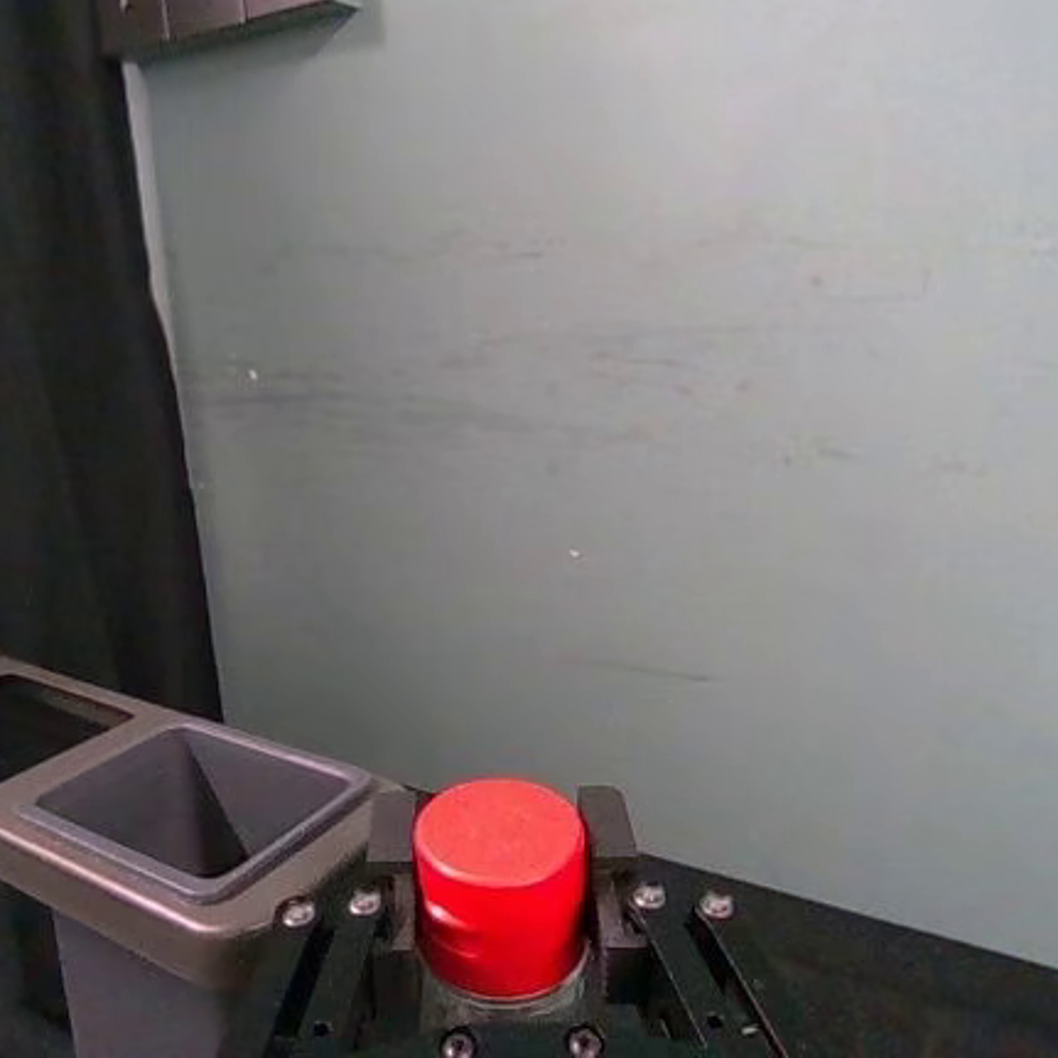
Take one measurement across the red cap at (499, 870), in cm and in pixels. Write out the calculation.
Real size ≈ 2.8 cm
Edge pixels: (499, 779), (499, 995)
Size in pixels = 995 − 779 = 216 px
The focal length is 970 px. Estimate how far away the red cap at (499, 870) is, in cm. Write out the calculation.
Distance = focal length × real size / size in pixels = 970 × 2.8 / 216 = 12.6 cm
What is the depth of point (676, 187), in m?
0.67
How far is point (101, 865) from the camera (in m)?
0.19
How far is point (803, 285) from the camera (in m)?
0.64
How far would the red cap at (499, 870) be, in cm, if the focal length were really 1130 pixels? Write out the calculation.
Distance = focal length × real size / size in pixels = 1130 × 2.8 / 216 = 14.6 cm
